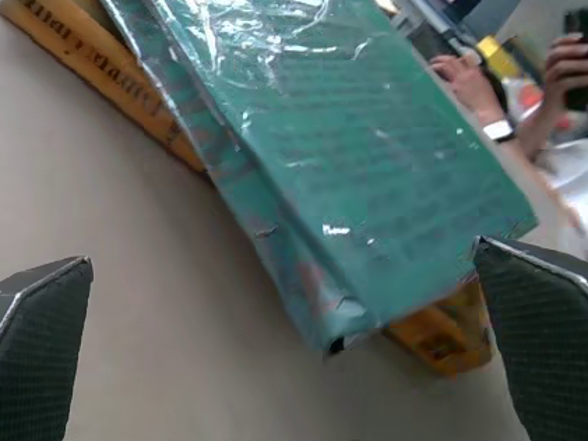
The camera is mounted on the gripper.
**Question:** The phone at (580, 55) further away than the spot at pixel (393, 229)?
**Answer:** Yes

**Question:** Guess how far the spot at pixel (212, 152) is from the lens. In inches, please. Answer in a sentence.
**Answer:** Along the camera's viewing axis, the spot at pixel (212, 152) is 7.7 inches out.

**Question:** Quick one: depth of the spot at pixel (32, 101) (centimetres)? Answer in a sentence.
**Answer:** The depth of the spot at pixel (32, 101) is 20.7 centimetres.

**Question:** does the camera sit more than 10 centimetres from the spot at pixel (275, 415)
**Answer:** Yes

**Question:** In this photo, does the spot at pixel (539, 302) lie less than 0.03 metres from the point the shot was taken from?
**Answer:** No

